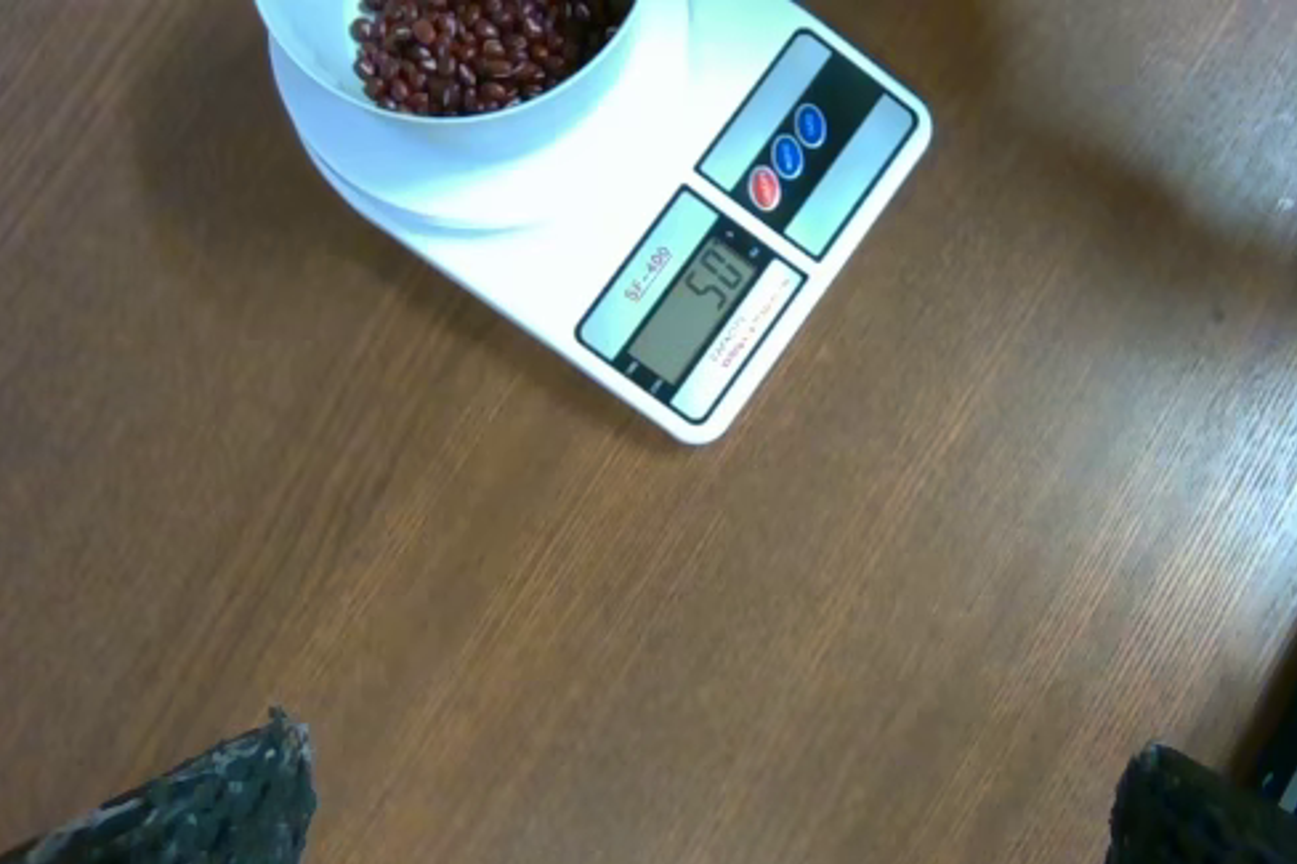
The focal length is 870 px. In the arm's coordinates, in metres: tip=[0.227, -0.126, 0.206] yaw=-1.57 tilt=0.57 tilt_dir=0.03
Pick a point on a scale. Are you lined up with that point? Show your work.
Scale: pixel (657, 235)
Where the gripper would land: (735, 645)
Error right in the picture ≈ -0.029 m
Error up in the picture ≈ 0.143 m
Picture right, in the arm's axes = (cos(yaw), sin(yaw)) = (cos(-1.57), sin(-1.57)) = (0.001, -1.000)
Picture up, in the arm's axes = (-sin(yaw), cos(yaw)) = (1.000, 0.001)
Move = error right · picture right + error up · picture up = -0.029 · (0.001, -1.000) + 0.143 · (1.000, 0.001) = (0.143, 0.029) m
Target = tip + move = (0.227, -0.126) + (0.143, 0.029) = (0.370, -0.097) m
Length of the move = √(0.143² + 0.029²) = 0.146 m
Lined up (within 0.02 m)? 0.146 ≥ 0.02, so no
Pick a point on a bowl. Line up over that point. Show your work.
Bowl: pixel (498, 134)
Where the gripper would land: (735, 645)
Error right in the picture ≈ -0.072 m
Error up in the picture ≈ 0.154 m
Picture right, in the arm's axes = (cos(yaw), sin(yaw)) = (cos(-1.57), sin(-1.57)) = (0.001, -1.000)
Picture up, in the arm's axes = (-sin(yaw), cos(yaw)) = (1.000, 0.001)
Move = error right · picture right + error up · picture up = -0.072 · (0.001, -1.000) + 0.154 · (1.000, 0.001) = (0.154, 0.072) m
Target = tip + move = (0.227, -0.126) + (0.154, 0.072) = (0.381, -0.054) m
Length of the move = √(0.154² + 0.072²) = 0.170 m
Lined up already (within 0.02 m)? 0.170 ≥ 0.02, so no
